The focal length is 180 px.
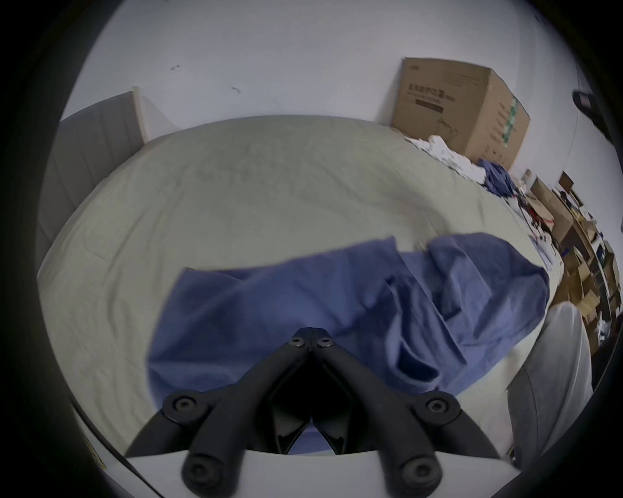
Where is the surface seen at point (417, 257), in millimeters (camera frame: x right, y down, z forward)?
(126, 9, 197)

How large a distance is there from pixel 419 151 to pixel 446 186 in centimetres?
30.9

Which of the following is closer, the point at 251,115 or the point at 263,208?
the point at 263,208

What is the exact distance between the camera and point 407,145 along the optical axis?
1.967 ft

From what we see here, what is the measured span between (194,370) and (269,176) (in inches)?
11.75

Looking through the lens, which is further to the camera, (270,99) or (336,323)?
(270,99)

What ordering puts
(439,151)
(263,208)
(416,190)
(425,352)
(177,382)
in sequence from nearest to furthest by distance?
(177,382) → (425,352) → (263,208) → (416,190) → (439,151)

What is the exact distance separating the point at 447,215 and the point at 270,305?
13.25 inches

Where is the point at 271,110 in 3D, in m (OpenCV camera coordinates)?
(-0.218, -0.748, 0.787)

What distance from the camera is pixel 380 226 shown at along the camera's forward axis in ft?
0.778

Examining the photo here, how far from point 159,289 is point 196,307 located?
0.071 m

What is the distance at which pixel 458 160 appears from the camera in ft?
1.600

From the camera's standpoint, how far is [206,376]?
0.312ft

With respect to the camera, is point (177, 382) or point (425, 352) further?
point (425, 352)

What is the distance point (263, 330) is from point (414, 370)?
0.121m

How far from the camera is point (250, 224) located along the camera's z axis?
0.721ft

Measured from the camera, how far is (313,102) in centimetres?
79.6

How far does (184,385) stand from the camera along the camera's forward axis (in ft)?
0.283

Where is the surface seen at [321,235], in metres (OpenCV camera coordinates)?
(0.011, -0.016, 0.216)

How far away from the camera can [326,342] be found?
8.6cm

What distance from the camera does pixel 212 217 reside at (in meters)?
0.225

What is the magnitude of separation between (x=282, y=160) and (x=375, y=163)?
8.39 inches

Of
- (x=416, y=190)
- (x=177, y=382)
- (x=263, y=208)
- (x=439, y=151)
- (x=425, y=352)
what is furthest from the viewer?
(x=439, y=151)
